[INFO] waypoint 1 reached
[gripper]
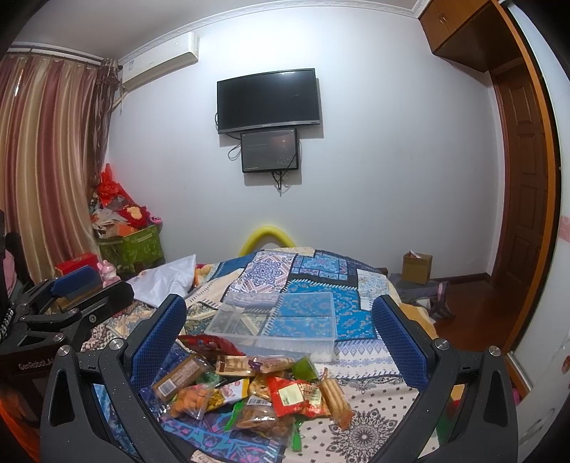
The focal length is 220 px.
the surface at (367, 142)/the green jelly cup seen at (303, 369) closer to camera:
The green jelly cup seen at (303, 369)
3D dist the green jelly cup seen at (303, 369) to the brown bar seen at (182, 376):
21.2 cm
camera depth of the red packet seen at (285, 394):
25.5 cm
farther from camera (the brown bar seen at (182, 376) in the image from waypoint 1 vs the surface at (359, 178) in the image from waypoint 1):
The surface at (359, 178) in the image from waypoint 1
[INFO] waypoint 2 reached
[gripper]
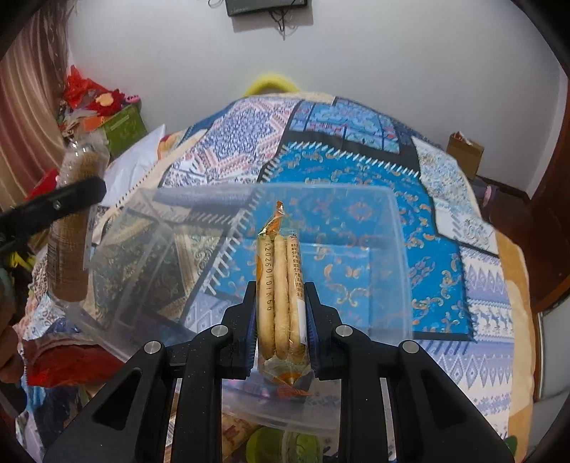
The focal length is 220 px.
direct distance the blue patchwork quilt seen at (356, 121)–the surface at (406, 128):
14.6 cm
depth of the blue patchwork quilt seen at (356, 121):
33.6 cm
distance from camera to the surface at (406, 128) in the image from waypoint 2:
37.4 cm
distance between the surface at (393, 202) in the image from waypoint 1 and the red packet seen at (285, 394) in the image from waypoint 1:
150.7 cm
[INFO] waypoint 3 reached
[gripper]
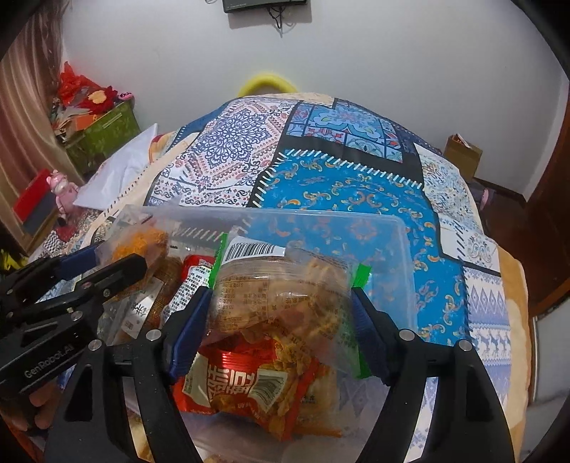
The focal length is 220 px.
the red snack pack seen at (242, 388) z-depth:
10.0 cm
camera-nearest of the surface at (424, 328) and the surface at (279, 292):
The surface at (279, 292)
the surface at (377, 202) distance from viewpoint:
23.6 cm
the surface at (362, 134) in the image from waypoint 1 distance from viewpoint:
133.4 cm
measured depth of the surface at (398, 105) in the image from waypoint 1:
121.8 cm
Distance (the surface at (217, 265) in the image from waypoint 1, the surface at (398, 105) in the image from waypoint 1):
159.9 cm
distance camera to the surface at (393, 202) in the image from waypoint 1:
142.7 cm
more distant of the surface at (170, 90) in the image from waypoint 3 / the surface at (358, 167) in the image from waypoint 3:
The surface at (170, 90) in the image from waypoint 3
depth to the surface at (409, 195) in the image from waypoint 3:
25.1 cm
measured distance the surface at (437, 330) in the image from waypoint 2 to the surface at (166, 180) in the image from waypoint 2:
40.0 cm
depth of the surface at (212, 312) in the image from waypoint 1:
58.4 cm
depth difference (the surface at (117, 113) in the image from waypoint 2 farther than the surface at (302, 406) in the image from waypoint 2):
86.7 cm
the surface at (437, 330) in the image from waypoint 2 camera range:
13.8 cm
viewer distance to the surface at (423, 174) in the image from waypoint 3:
27.9 cm
